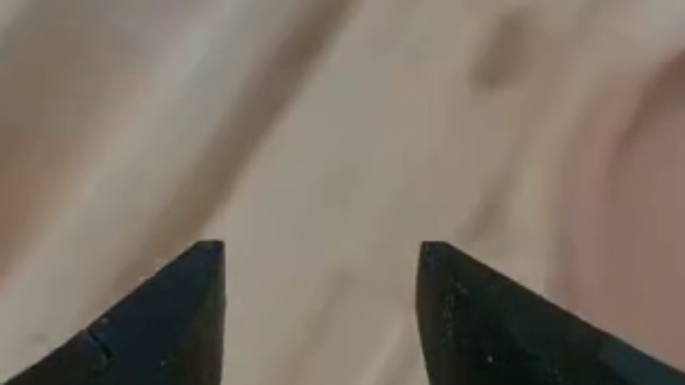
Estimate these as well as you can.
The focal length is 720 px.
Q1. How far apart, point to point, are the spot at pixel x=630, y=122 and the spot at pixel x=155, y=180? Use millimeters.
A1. About 217 mm.

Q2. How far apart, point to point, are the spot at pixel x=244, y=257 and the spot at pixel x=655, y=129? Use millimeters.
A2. About 208 mm.

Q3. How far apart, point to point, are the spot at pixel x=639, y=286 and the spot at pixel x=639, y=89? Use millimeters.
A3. About 88 mm.

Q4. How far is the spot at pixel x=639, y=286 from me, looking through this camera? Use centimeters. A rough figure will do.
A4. About 34 cm.

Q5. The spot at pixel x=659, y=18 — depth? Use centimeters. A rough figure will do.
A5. About 34 cm.

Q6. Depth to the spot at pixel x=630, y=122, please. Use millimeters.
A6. About 331 mm.

